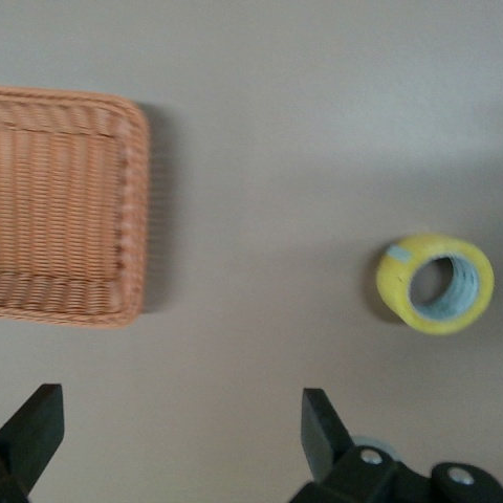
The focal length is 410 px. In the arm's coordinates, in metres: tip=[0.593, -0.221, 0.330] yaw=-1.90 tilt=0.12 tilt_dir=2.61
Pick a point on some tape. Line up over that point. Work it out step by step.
Tape: at (464, 299)
Where the gripper would land: (206, 251)
Offset right in the image ≈ 0.297 m
Offset up in the image ≈ -0.054 m
Image right, in the arm's axes = (cos(yaw), sin(yaw)) = (cos(-1.90), sin(-1.90)) = (-0.323, -0.946)
Image up, in the arm's axes = (-sin(yaw), cos(yaw)) = (0.946, -0.323)
Move = offset right × image right + offset up × image up = 0.297 × (-0.323, -0.946) + (-0.054) × (0.946, -0.323) = (-0.147, -0.264) m
Goal = tip + move = (0.593, -0.221) + (-0.147, -0.264) = (0.446, -0.485) m
Distance to move = √((-0.147)² + (-0.264)²) = 0.302 m
Lined up before moving (within 0.02 m)? 0.302 ≥ 0.02, so no
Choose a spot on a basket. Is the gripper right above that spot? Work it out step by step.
Basket: at (8, 191)
Where the gripper would land: (206, 251)
Offset right in the image ≈ -0.233 m
Offset up in the image ≈ 0.076 m
Image right, in the arm's axes = (cos(yaw), sin(yaw)) = (cos(-1.90), sin(-1.90)) = (-0.323, -0.946)
Image up, in the arm's axes = (-sin(yaw), cos(yaw)) = (0.946, -0.323)
Move = offset right × image right + offset up × image up = -0.233 × (-0.323, -0.946) + 0.076 × (0.946, -0.323) = (0.147, 0.196) m
Goal = tip + move = (0.593, -0.221) + (0.147, 0.196) = (0.740, -0.025) m
Distance to move = √(0.147² + 0.196²) = 0.245 m
Lined up (within 0.02 m)? 0.245 ≥ 0.02, so no
